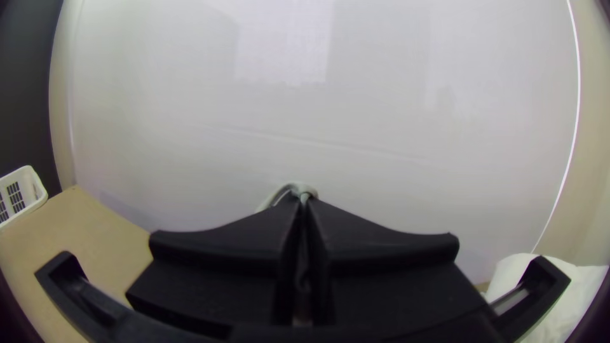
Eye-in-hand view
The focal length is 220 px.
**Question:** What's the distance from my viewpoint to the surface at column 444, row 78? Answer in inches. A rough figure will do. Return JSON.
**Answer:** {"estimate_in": 13}

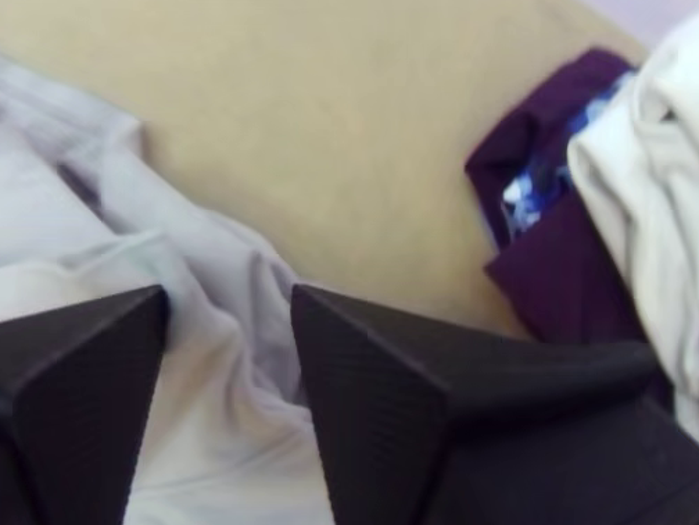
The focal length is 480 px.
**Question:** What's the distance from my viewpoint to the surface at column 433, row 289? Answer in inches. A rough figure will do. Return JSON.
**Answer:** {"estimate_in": 9}

